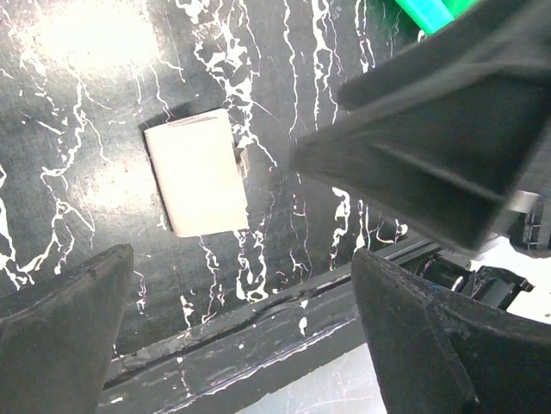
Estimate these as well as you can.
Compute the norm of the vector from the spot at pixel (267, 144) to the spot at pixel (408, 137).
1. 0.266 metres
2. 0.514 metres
1
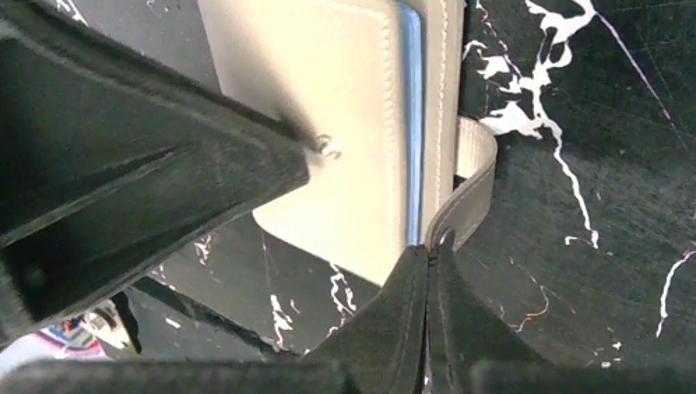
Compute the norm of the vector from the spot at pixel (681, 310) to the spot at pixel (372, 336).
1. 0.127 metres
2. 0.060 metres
1
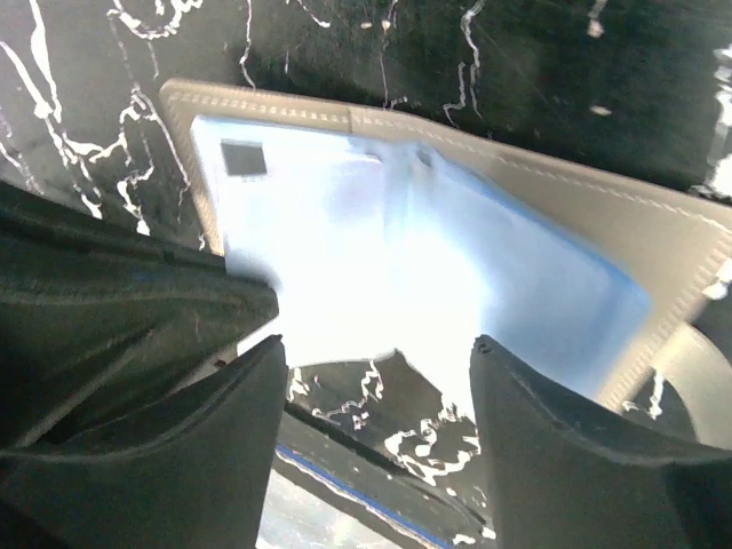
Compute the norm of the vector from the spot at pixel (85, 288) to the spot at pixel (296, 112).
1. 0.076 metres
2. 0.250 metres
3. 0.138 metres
1
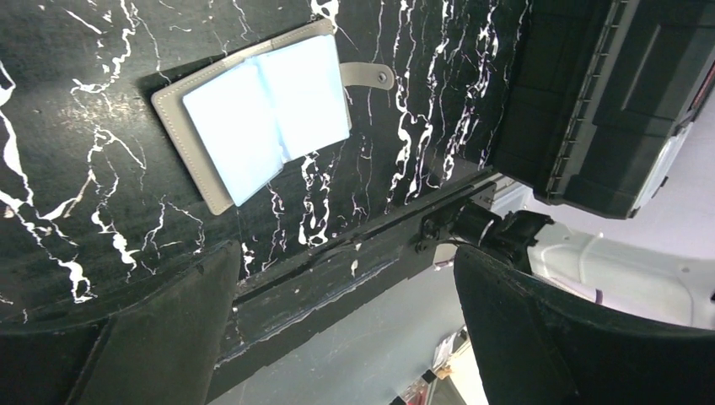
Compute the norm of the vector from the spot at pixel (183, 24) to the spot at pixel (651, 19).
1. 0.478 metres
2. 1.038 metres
1
